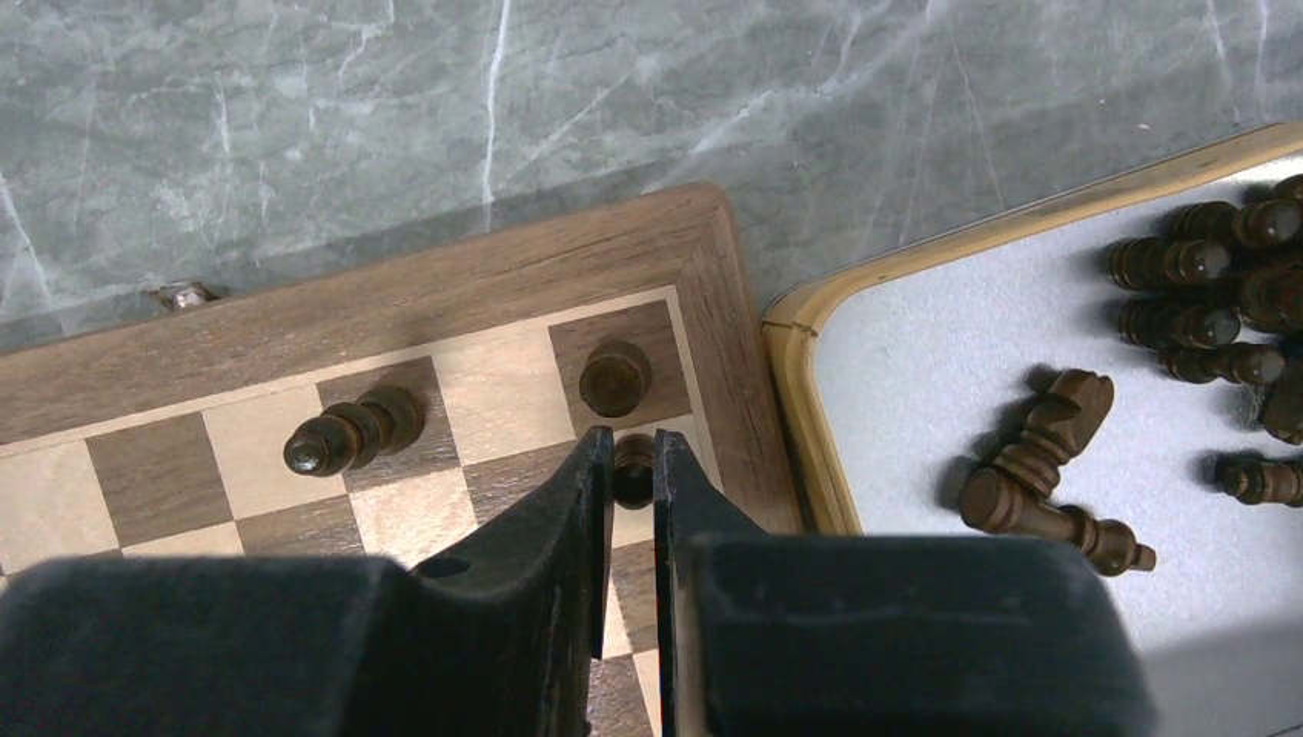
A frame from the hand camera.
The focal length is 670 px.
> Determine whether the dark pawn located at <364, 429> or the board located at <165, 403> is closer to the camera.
The dark pawn.
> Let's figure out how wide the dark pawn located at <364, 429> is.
1.4 centimetres.
